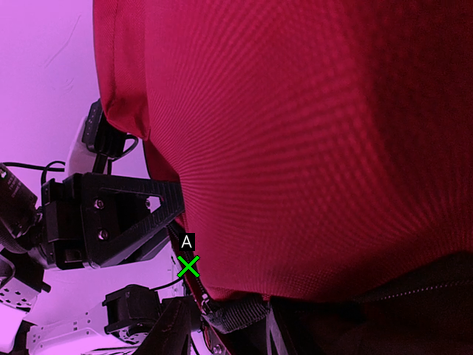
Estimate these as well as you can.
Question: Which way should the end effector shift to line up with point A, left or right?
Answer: Left

